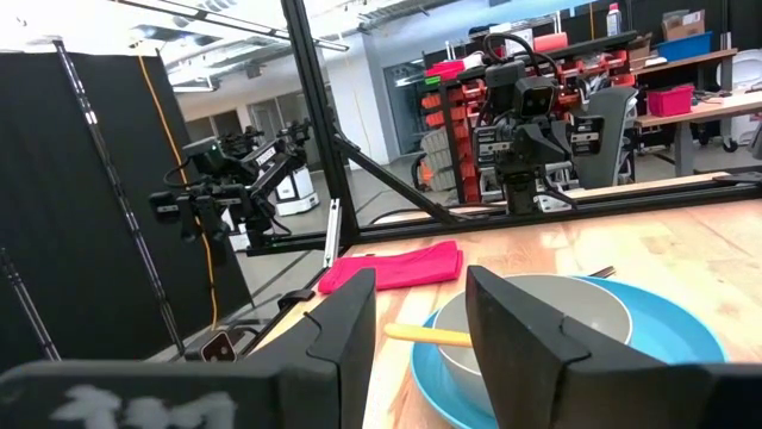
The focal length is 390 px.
How much more must the gripper move forward for its fingers to be level with the plate at (673, 337)? A rough figure will do. Tell me briefly. Answer: I'd say 7 inches.
How much more must the gripper move forward for its fingers to be level with the bowl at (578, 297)? A rough figure will do. Tell me briefly. Answer: I'd say 9 inches.
To point the jaws dead-on at the bowl, how much should they move horizontally and vertically in the gripper's own frame? A rough figure will do. Tell me briefly. Answer: Move 7 inches right and 6 inches down.
what sideways move puts the gripper in line with the plate at (673, 337)? A rough figure will do. Tell me briefly. Answer: Probably 9 inches right.
